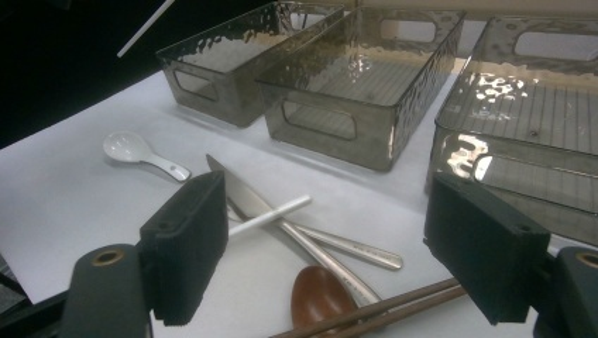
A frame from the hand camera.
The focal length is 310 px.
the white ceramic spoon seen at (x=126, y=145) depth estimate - 36.9 cm
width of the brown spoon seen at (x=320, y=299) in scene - 3.6 cm
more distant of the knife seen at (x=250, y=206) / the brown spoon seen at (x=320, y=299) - the knife
